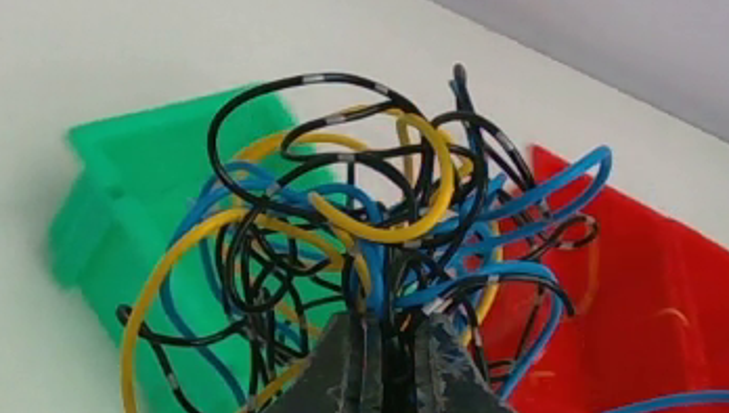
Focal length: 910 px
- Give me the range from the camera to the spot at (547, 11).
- 805 mm
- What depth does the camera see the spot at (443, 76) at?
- 717 mm
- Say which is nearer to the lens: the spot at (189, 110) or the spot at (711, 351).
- the spot at (189, 110)
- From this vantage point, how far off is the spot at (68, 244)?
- 420 mm
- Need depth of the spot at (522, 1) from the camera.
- 794 mm
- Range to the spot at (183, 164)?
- 468 mm
